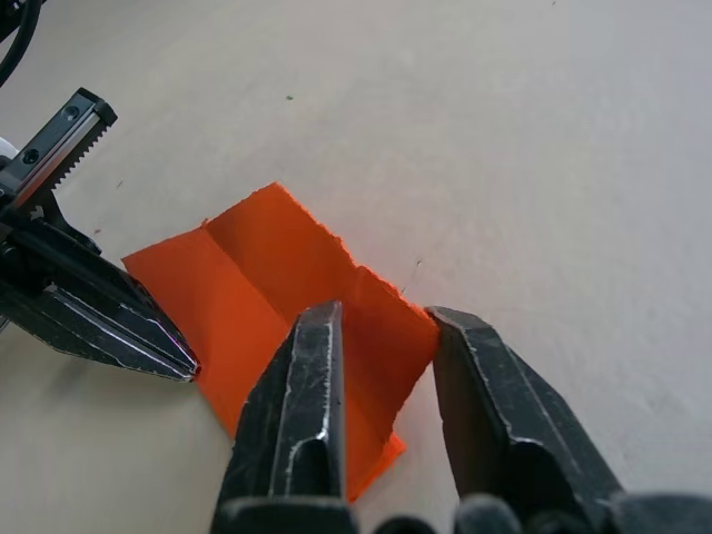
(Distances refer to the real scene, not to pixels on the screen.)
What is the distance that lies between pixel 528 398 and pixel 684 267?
0.064 metres

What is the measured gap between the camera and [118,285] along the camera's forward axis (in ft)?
0.468

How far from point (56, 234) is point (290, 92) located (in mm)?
112

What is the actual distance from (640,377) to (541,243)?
0.040 m

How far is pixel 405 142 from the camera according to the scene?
0.503 feet

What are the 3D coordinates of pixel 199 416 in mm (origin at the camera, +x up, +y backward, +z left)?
(-49, -139, 50)

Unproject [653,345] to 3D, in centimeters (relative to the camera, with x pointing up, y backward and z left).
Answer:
(-1.8, -9.5, -6.6)

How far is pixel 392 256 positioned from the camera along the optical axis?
0.133 metres

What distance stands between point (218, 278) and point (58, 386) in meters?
0.084

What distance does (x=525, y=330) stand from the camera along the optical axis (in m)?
0.107

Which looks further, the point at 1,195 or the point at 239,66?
the point at 239,66

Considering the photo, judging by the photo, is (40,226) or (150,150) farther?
(150,150)

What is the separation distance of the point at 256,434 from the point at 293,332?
0.024m

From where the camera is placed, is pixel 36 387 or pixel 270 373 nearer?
pixel 270 373

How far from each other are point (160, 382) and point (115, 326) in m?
0.026

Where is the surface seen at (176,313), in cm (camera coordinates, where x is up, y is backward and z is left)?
(-1.8, -15.9, 6.6)

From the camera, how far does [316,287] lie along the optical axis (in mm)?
139

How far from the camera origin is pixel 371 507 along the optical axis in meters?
0.102

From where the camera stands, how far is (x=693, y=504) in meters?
0.044

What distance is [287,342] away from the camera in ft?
0.255

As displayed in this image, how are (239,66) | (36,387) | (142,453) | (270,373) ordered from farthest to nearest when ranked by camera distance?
(239,66) > (36,387) > (142,453) > (270,373)

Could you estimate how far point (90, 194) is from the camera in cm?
23.6

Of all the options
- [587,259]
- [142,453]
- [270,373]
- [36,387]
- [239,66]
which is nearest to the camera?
[270,373]
